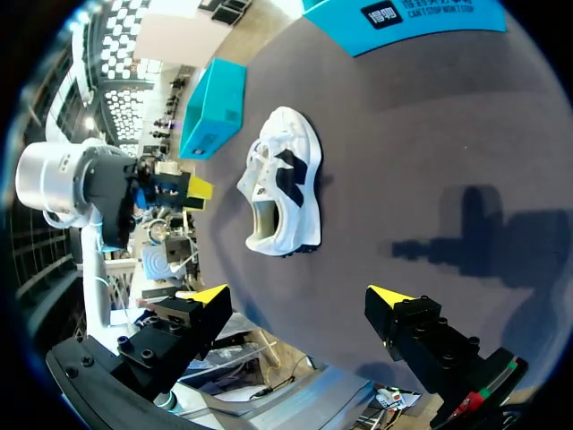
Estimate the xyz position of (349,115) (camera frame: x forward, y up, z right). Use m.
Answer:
(0.281, 0.181, 0.087)

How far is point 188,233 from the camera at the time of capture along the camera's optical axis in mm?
2959

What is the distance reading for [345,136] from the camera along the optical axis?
29.2 centimetres

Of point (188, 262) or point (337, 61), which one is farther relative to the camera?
point (188, 262)

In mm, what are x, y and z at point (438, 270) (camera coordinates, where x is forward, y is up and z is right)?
(198, -69, 189)

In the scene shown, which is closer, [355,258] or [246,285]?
[355,258]

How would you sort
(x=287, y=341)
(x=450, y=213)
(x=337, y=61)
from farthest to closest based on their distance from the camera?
(x=287, y=341), (x=337, y=61), (x=450, y=213)

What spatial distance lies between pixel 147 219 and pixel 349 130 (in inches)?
147.62

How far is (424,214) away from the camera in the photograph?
0.213 meters

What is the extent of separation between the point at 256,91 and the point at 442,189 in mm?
561

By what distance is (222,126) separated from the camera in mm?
509

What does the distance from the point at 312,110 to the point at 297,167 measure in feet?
0.468

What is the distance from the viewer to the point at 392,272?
0.248m

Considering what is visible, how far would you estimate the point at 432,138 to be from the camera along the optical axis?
0.630 feet

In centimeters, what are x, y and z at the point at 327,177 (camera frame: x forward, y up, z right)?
(32.5, 7.5, 5.0)

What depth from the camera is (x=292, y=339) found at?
1.364 feet

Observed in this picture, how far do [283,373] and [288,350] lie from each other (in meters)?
0.551

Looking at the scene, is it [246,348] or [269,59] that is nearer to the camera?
[269,59]

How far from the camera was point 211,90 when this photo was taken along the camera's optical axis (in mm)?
446

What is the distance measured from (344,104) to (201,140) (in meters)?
0.522

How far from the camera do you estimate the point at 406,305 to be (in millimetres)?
72

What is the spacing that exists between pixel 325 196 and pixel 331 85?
22.5 cm

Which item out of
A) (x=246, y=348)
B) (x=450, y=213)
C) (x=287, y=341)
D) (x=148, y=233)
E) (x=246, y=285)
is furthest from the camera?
(x=148, y=233)
